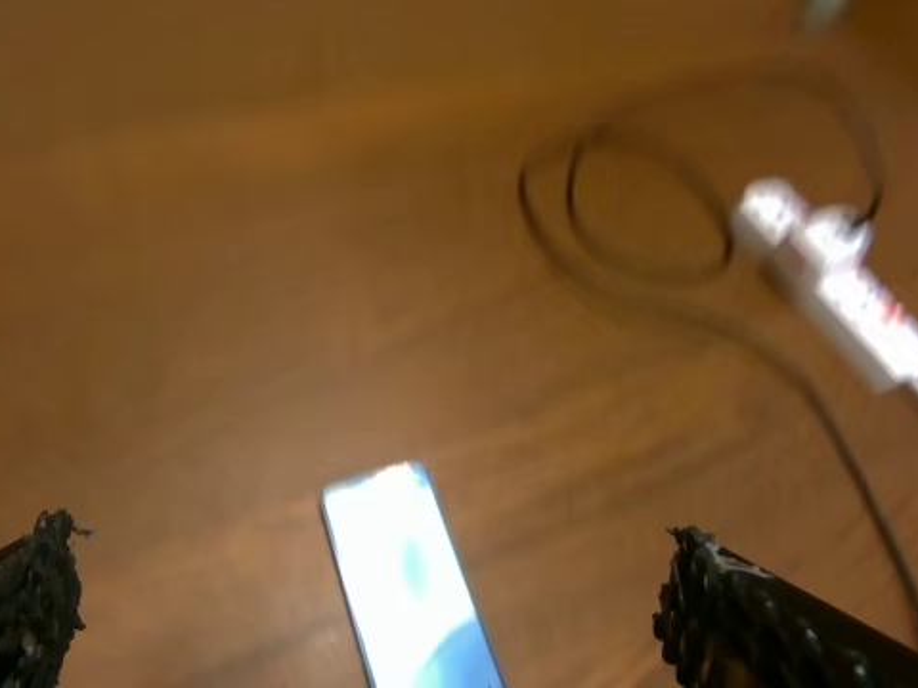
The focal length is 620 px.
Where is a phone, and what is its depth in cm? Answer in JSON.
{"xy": [425, 648], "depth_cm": 36.7}
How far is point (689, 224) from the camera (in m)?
0.59
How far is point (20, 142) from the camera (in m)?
0.52
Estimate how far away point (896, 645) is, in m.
0.06
